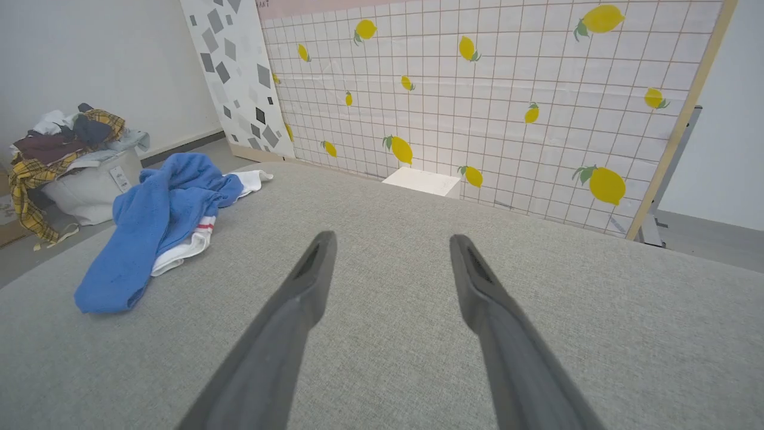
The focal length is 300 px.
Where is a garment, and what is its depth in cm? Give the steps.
Position in the image: (181, 192)
Endpoints: (75, 303), (210, 162)
Apparent span = sqrt((210 - 75)^2 + (303 - 162)^2) = 195 px
Physical span: about 23.3 cm
Distance = focal length * physical span / apparent span = 300 * 23.3 / 195 = 35.8 cm
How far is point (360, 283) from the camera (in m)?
0.280
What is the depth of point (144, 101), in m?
1.609
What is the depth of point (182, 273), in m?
0.315
